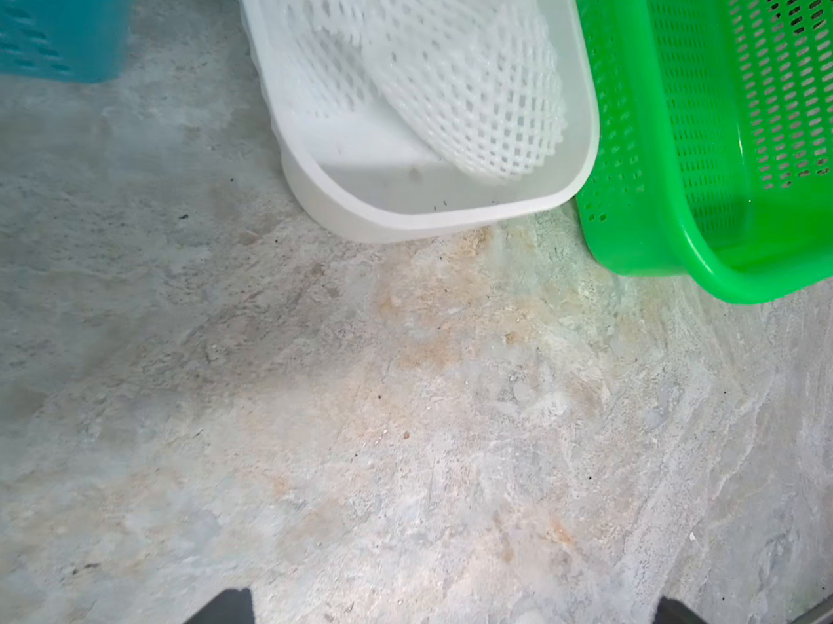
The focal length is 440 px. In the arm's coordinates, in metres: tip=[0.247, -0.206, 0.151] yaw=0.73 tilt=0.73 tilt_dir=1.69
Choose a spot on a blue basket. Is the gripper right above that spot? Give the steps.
Blue basket: at (23, 8)
Spot straight below the gripper: (330, 491)
Offset right in the image ≈ -0.104 m
Offset up in the image ≈ 0.147 m
Image right, in the arm's axes = (cos(yaw), sin(yaw)) = (cos(0.73), sin(0.73)) = (0.745, 0.667)
Image up, in the arm's axes = (-sin(yaw), cos(yaw)) = (-0.667, 0.745)
Move = offset right * image right + offset up * image up = -0.104 * (0.745, 0.667) + 0.147 * (-0.667, 0.745) = (-0.176, 0.040) m
Goal = tip + move = (0.247, -0.206) + (-0.176, 0.040) = (0.071, -0.166) m
Length of the move = sqrt((-0.176)^2 + 0.040^2) = 0.180 m
Lined up (within 0.02 m)? 0.180 >= 0.02, so no
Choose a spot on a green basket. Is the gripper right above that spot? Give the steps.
Green basket: at (748, 185)
Spot straight below the gripper: (330, 491)
Offset right in the image ≈ 0.347 m
Offset up in the image ≈ 0.218 m
Image right, in the arm's axes = (cos(yaw), sin(yaw)) = (cos(0.73), sin(0.73)) = (0.745, 0.667)
Image up, in the arm's axes = (-sin(yaw), cos(yaw)) = (-0.667, 0.745)
Move = offset right * image right + offset up * image up = 0.347 * (0.745, 0.667) + 0.218 * (-0.667, 0.745) = (0.113, 0.394) m
Goal = tip + move = (0.247, -0.206) + (0.113, 0.394) = (0.360, 0.188) m
Length of the move = sqrt(0.113^2 + 0.394^2) = 0.410 m
Lined up (within 0.02 m)? 0.410 >= 0.02, so no
